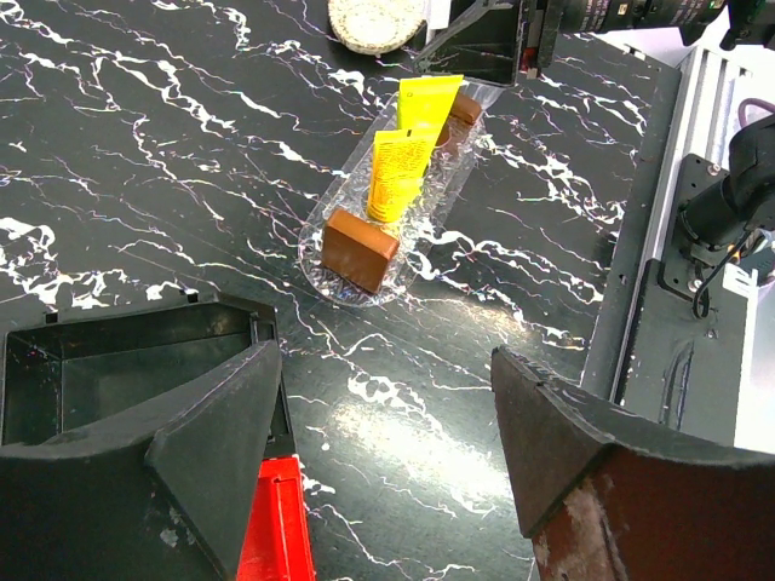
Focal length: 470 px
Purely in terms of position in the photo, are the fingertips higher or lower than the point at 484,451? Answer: The fingertips are higher in the photo.
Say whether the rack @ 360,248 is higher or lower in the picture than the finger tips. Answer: The rack @ 360,248 is higher in the picture.
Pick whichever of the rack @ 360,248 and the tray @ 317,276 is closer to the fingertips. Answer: That would be the rack.
